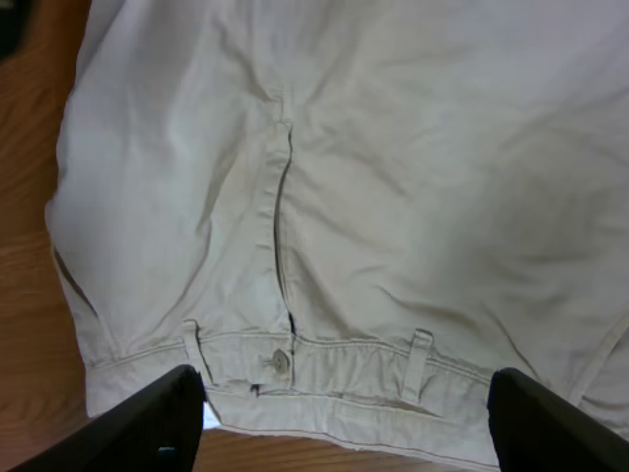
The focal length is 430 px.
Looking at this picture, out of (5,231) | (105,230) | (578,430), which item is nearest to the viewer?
(578,430)

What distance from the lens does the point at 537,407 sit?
0.070m

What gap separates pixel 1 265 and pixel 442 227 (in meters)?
0.438

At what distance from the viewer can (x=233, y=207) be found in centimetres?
33.9

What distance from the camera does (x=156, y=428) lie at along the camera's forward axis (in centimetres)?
7.6

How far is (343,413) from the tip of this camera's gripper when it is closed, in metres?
0.257

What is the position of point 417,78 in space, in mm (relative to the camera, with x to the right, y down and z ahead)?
(67, -103, 272)

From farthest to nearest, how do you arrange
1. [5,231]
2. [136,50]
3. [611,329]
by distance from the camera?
[5,231] → [136,50] → [611,329]

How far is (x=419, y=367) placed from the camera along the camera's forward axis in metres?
0.301

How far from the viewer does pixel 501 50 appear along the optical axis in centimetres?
25.1

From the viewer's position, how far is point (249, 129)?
0.323 metres

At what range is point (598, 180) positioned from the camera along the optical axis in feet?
0.793

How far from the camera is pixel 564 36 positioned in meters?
0.237

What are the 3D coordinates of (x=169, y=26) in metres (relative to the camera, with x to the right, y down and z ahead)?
(-0.112, -0.162, 0.336)

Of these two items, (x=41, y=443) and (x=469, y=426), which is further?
(x=41, y=443)

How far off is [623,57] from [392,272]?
7.45 inches

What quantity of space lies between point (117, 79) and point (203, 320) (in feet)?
0.699

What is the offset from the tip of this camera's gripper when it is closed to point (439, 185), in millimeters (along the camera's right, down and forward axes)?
(77, -68, 183)

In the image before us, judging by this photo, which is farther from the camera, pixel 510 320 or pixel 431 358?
pixel 431 358

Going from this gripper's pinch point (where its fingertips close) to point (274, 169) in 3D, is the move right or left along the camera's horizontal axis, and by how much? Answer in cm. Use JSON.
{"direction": "left", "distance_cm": 3.6}

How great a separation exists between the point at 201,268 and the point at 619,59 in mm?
324

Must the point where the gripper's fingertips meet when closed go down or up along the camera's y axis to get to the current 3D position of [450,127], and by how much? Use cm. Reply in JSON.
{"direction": "up", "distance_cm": 10.5}

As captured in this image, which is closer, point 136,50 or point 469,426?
point 469,426

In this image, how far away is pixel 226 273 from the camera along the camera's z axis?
1.153ft

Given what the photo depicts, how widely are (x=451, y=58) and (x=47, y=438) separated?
53.4 centimetres

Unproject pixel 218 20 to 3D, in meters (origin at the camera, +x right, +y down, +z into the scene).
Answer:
(-0.071, -0.160, 0.319)

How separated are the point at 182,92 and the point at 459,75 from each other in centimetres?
21.0
